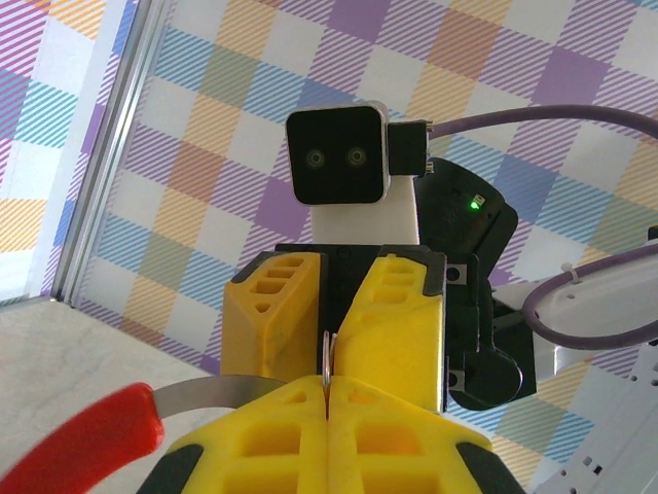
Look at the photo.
1. Who's closer to the camera, point (119, 104) or point (575, 475)? Use a full sentence.
Between point (119, 104) and point (575, 475), the one that comes first in depth is point (575, 475).
2. Work out how far point (575, 475) is from point (176, 83). A rough figure will do. Use a full sentence.
Measured point to point, point (575, 475) and point (176, 83) are 786 millimeters apart.
3. What is the distance between the camera and point (288, 213)? A rough figure will do. Use a full sentence.
The depth of point (288, 213) is 711 millimeters.
4. Looking at this photo, what's the depth of point (176, 83)? A rough figure will do. Use a full sentence.
From where the picture was taken, point (176, 83) is about 717 millimeters away.
5. closer to camera: point (589, 104) or point (605, 477)? Use a full sentence.
Depth-wise, of point (589, 104) and point (605, 477), the nearer is point (605, 477).
6. Depth to point (501, 97), please. A rough figure will do. Use a full sentence.
The estimated depth of point (501, 97) from the camera is 642 millimeters.
7. Length of the straight line joining point (605, 477) and point (119, 104)? A rough figure will do. Use a full sentence.
The distance separating point (605, 477) and point (119, 104) is roughly 830 millimeters.
